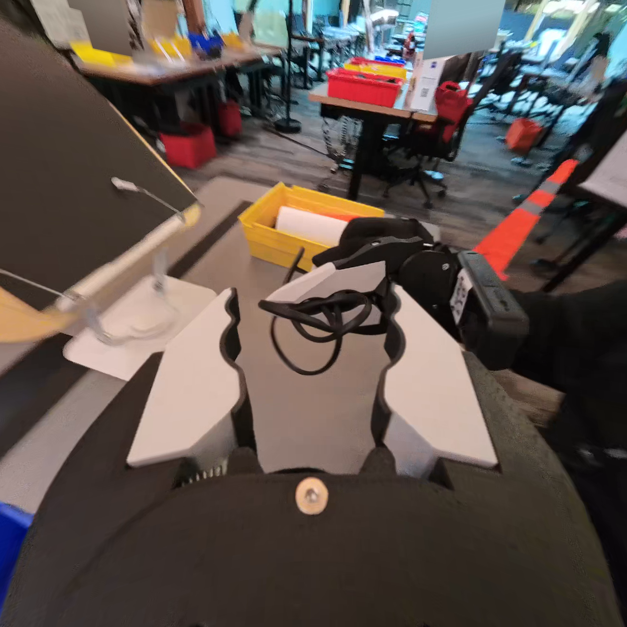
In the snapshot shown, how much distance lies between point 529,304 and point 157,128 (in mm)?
3025

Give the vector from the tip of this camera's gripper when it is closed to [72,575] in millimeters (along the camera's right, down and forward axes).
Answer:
(-39, 58, -109)

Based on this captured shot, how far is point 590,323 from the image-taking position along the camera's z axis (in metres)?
0.348

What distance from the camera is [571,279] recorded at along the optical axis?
6.431 feet

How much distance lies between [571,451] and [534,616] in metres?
0.399

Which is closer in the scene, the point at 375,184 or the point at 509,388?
the point at 509,388

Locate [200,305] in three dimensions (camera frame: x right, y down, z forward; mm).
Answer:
(-227, -15, 528)

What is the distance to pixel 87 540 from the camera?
0.047m

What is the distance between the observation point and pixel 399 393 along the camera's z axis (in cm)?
7.4

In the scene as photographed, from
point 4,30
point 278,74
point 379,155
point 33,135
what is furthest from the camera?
point 278,74

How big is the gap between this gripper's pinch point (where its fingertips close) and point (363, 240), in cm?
10.6

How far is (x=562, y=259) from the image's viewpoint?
6.920 feet

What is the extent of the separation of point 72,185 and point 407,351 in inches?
17.88

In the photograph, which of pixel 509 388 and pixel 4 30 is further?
pixel 509 388

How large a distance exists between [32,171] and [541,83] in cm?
661.0

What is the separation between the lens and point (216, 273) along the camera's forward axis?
599 millimetres

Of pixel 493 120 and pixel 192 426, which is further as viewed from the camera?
pixel 493 120

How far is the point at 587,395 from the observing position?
0.327 metres

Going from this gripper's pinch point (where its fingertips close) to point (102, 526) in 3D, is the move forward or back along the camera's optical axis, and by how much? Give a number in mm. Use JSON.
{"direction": "back", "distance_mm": 103}

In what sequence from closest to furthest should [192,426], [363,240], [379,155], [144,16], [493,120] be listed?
[192,426]
[363,240]
[144,16]
[379,155]
[493,120]

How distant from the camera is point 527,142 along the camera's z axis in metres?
3.755

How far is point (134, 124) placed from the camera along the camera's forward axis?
2.062 meters

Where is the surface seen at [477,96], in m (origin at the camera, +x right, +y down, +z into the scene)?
(1.193, -1.583, 1.916)

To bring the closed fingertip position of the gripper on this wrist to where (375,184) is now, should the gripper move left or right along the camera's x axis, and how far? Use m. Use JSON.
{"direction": "right", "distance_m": 0.614}

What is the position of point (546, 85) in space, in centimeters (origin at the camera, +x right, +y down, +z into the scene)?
(366.2, -358.0, 412.8)

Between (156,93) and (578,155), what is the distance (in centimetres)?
323.9

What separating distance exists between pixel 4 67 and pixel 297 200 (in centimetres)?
51.6
